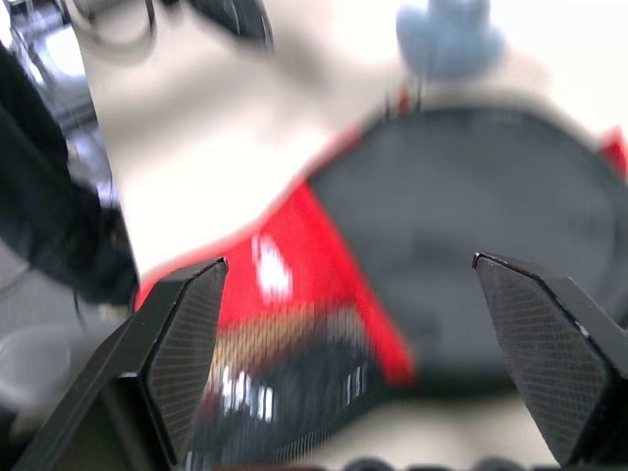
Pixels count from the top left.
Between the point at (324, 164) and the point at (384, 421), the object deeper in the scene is the point at (324, 164).
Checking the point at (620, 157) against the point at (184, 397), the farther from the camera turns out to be the point at (620, 157).
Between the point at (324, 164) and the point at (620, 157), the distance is 6.5 inches.
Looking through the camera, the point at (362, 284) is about 7.6 inches away.
